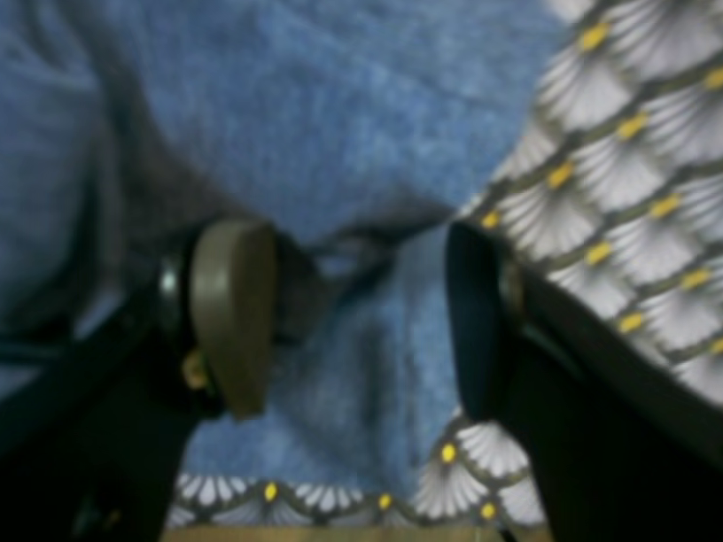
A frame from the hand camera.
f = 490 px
Q: Could you estimate how far point [434, 273] is from the camera? I need it in metres.
A: Approx. 0.145m
Q: Which is nearest the camera out of point [268, 73] and point [667, 337]?
A: Point [268, 73]
Q: 0.3m: is point [174, 163] farther than that from the camera?
A: No
Q: Looking at this photo, is point [295, 334] or point [80, 396] farther from where the picture was taken?
A: Point [295, 334]
Q: Depth to point [401, 127], please. I need it in metres.
A: Approx. 0.128m
Q: Report the point-to-point distance between point [268, 73] and point [434, 273]. I need it in metres.
A: Approx. 0.071m
